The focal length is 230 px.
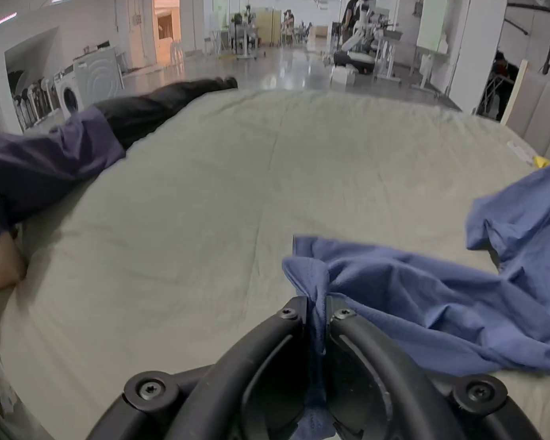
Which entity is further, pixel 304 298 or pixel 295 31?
pixel 295 31

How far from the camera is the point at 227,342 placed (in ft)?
0.747

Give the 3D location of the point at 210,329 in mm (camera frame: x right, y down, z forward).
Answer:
(-78, 125, 238)

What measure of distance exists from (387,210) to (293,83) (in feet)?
9.916

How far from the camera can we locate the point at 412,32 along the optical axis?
10.041ft

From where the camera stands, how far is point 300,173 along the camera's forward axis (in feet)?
1.372

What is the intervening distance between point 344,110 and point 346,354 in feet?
2.393

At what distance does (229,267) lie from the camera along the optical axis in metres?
0.292

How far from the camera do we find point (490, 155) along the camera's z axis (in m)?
0.456

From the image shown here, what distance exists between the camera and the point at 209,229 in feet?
1.106

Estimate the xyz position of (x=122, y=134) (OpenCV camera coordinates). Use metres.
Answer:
(-0.449, -0.227, 0.532)

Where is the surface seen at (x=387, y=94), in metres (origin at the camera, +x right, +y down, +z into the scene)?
(1.389, -1.606, 2.328)

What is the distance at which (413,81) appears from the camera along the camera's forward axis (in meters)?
2.993

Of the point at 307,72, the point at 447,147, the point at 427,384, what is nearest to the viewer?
the point at 427,384

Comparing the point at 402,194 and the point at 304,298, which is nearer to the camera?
the point at 304,298

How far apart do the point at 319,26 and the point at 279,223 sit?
273.12 inches

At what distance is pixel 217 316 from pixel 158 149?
465mm

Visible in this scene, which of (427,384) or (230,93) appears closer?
(427,384)

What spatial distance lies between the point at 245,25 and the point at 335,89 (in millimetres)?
4029

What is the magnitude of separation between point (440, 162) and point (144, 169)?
27.76 inches

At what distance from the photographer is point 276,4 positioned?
434.8cm

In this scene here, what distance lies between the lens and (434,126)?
22.75 inches

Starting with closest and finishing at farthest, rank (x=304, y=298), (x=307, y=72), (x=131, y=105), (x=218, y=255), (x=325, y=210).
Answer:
(x=304, y=298)
(x=218, y=255)
(x=325, y=210)
(x=131, y=105)
(x=307, y=72)
